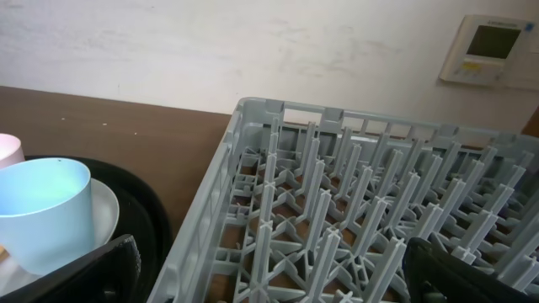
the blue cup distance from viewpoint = 0.256 m
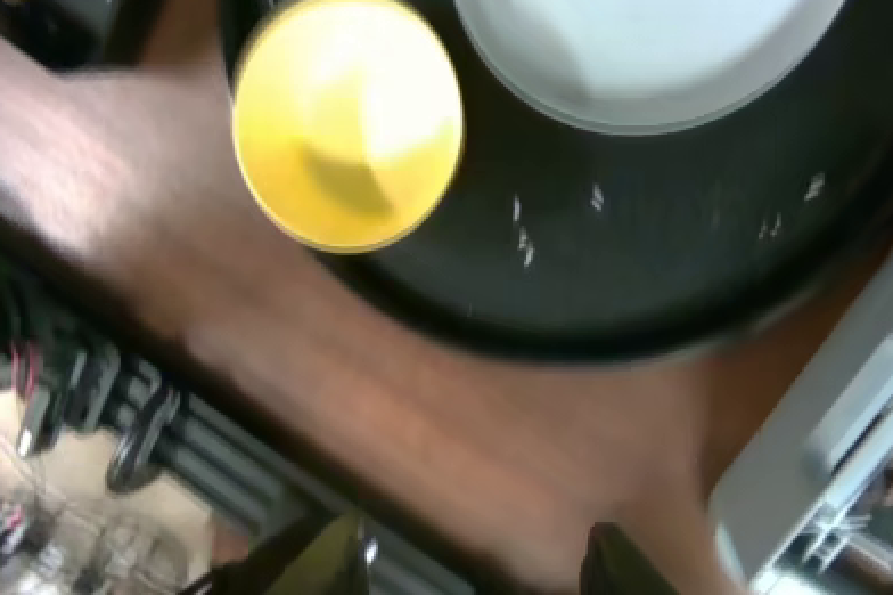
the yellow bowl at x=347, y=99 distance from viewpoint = 0.396 m
